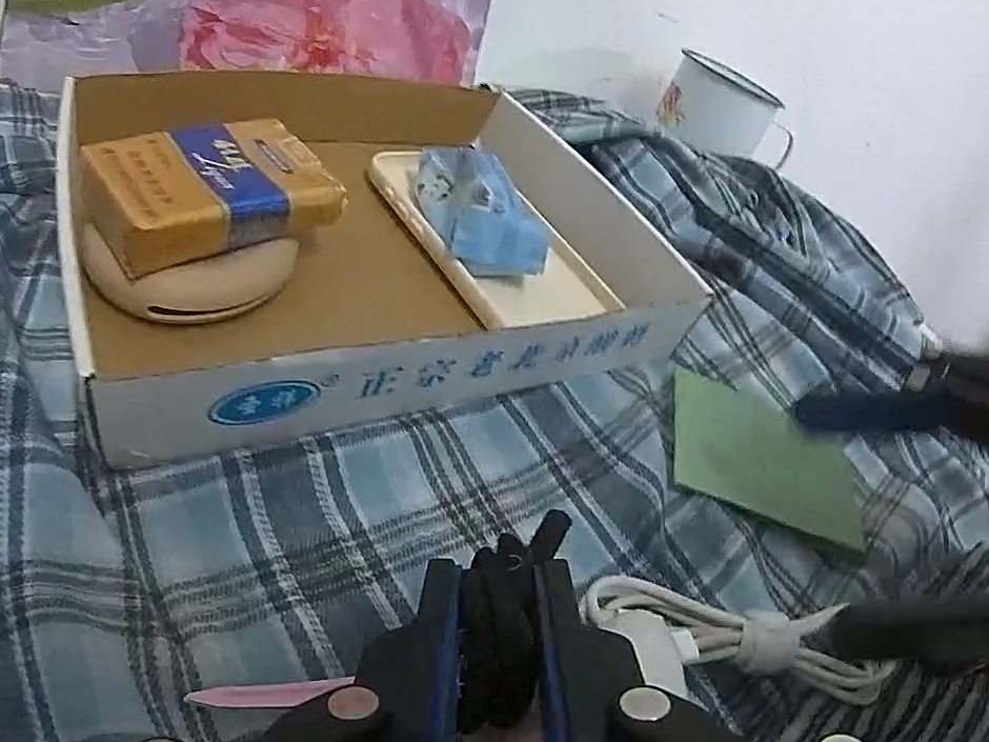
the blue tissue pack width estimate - 1.5 inches.
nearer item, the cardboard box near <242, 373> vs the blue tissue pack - The cardboard box.
